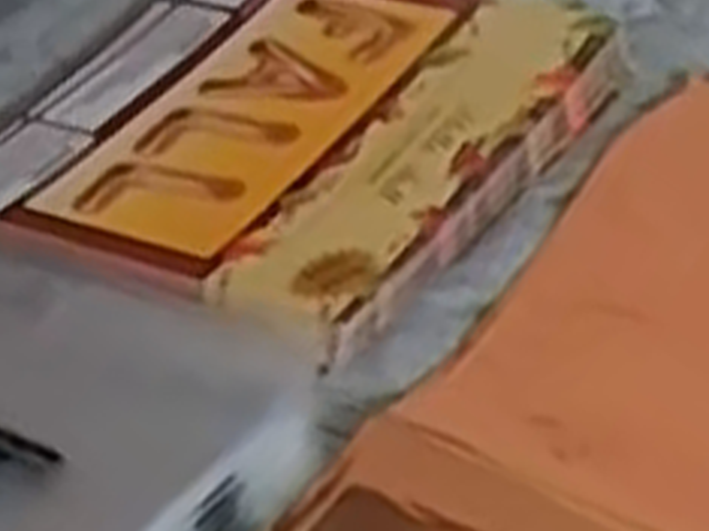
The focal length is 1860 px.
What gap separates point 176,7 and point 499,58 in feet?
0.433

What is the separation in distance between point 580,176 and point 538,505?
159 millimetres

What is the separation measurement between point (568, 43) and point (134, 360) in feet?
0.712

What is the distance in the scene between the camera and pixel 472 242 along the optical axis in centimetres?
59.5

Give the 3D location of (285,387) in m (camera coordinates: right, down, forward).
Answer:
(-0.020, 0.035, 0.528)

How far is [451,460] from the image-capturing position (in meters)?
0.512

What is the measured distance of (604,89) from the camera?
26.12 inches

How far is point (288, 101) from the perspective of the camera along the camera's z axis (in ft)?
2.159

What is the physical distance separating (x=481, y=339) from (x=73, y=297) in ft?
0.412

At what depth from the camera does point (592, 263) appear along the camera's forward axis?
1.917 ft

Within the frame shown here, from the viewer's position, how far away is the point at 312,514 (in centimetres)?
49.2

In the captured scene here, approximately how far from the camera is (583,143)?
2.098ft

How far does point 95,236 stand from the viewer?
59.9 centimetres

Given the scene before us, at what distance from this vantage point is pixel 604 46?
2.189ft

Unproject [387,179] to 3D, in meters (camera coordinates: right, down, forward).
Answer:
(0.011, -0.028, 0.608)

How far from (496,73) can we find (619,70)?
0.157 ft

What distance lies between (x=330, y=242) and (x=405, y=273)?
2.6 centimetres

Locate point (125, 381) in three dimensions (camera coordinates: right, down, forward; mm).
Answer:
(-66, 34, 534)
